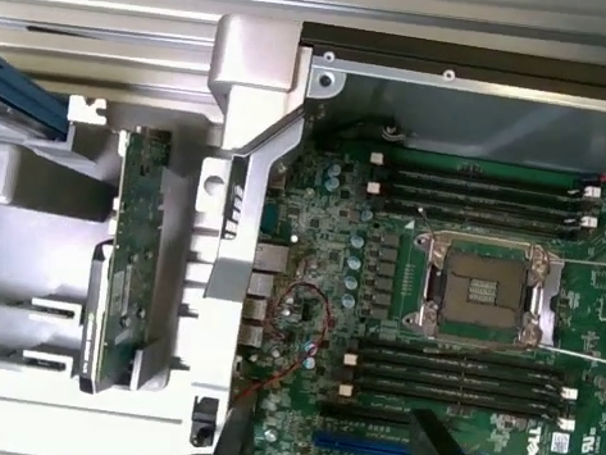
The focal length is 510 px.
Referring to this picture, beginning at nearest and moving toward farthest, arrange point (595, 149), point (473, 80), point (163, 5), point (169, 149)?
point (473, 80) < point (595, 149) < point (169, 149) < point (163, 5)

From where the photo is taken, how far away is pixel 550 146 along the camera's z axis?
0.306 m

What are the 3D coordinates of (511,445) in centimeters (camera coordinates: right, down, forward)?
(14.4, 15.0, 34.6)

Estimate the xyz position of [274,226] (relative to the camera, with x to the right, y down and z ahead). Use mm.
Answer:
(-20, -1, 354)

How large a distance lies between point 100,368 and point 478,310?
0.249 metres

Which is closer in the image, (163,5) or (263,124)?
(263,124)

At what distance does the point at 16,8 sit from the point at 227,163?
0.288 m

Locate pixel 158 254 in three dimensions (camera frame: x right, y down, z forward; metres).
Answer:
(-0.101, 0.019, 0.351)

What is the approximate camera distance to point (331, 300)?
0.353m

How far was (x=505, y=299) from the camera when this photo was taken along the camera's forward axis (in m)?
0.352

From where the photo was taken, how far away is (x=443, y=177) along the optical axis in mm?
356

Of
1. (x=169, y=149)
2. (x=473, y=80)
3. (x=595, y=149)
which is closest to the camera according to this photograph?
(x=473, y=80)

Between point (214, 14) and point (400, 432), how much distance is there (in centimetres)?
33.4

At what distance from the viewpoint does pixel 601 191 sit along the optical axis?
0.358 metres

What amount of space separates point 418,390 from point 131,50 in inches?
12.83

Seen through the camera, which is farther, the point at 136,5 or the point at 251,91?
the point at 136,5

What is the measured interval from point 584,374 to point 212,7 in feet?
1.247

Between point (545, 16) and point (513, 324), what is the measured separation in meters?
0.233

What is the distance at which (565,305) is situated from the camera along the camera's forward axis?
0.353m

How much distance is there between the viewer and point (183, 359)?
1.200 ft

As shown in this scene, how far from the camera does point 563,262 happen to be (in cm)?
34.0

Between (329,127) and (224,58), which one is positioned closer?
(224,58)

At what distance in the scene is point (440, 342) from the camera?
35.1 cm
